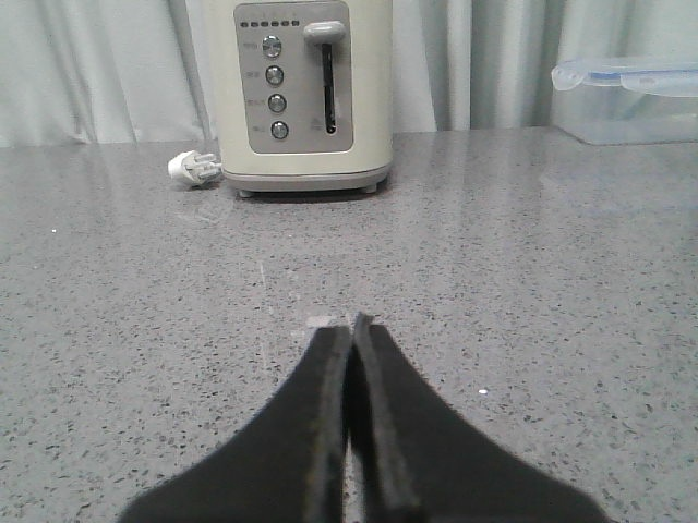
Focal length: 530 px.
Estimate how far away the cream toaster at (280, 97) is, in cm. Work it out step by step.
Real size ≈ 13.9 cm
Opposite edges: (215, 98), (390, 97)
Apparent size = √((390 - 215)² + (98 - 97)²) = 175 px
Depth = focal length · real size / apparent size = 530 · 13.9 / 175 = 42.1 cm
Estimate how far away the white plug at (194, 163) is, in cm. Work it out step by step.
Real size ≈ 3.3 cm
Opposite edges: (194, 150), (194, 185)
Apparent size = 185 - 150 = 35 px
Depth = focal length · real size / apparent size = 530 · 3.3 / 35 = 50.0 cm
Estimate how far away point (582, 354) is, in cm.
24.8
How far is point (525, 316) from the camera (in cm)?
27.9
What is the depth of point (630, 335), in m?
0.26
